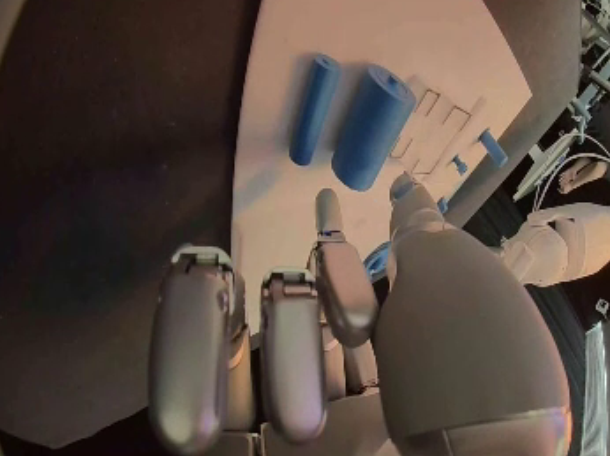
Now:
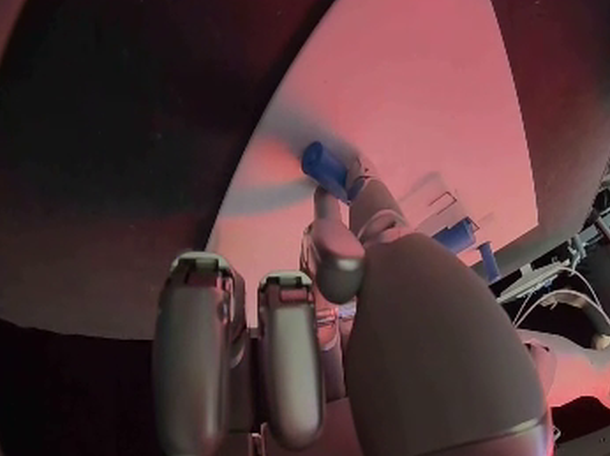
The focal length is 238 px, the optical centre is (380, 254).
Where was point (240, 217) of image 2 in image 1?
[251, 202]
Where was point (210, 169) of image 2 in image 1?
[212, 171]
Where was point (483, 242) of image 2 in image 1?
[482, 130]
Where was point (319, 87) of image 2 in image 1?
[283, 47]
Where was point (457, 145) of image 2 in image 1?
[424, 44]
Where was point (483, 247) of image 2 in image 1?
[484, 136]
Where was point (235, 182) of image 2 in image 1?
[237, 171]
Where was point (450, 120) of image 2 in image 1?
[409, 23]
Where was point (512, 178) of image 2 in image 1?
[488, 57]
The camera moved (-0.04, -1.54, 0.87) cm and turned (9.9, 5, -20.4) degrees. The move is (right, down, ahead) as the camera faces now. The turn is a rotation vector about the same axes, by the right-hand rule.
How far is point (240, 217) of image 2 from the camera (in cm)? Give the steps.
Match in image 1: (251, 202)
Lens distortion: too large to triangulate
Depth by eye ~ 13.1 cm
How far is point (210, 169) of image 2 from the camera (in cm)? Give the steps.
Match in image 1: (212, 171)
Lens distortion: too large to triangulate
Depth by eye ~ 9.9 cm
